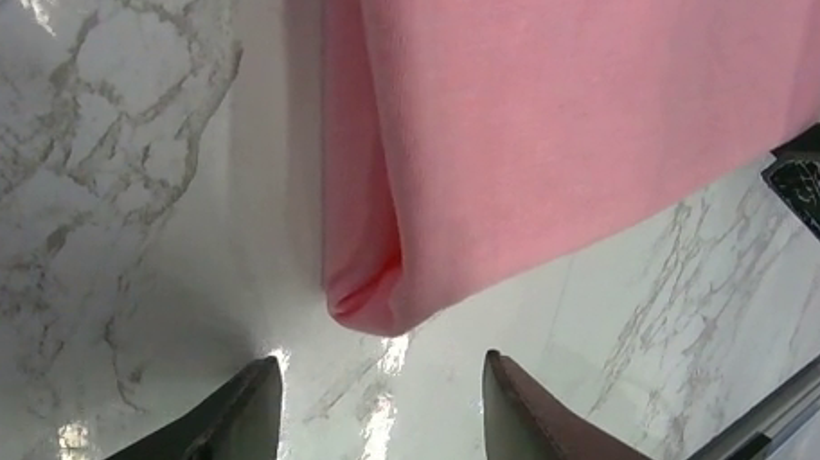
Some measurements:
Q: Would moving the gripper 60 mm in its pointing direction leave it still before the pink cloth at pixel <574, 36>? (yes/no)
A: No.
